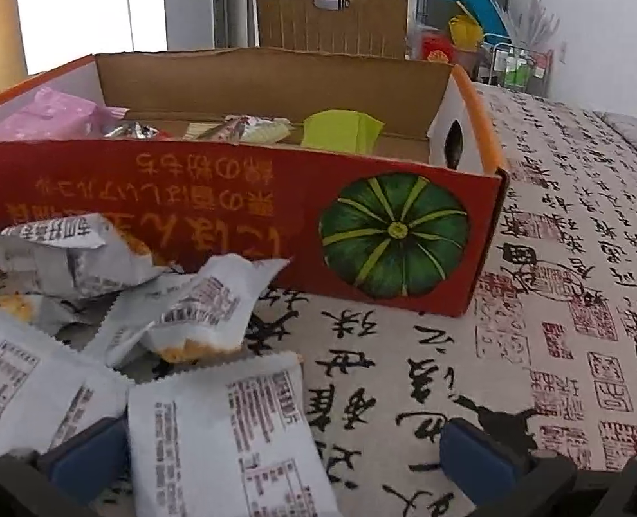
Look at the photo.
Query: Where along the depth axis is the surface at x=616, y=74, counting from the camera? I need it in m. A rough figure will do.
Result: 1.15
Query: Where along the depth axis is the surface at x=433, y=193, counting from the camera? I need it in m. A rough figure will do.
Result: 0.17
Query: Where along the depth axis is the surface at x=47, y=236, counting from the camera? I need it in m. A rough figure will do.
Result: 0.16
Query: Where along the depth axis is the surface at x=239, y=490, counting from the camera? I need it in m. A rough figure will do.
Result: 0.11
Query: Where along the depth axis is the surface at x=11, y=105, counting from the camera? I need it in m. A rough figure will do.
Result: 0.29
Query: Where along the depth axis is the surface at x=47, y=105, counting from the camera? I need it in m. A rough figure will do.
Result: 0.25
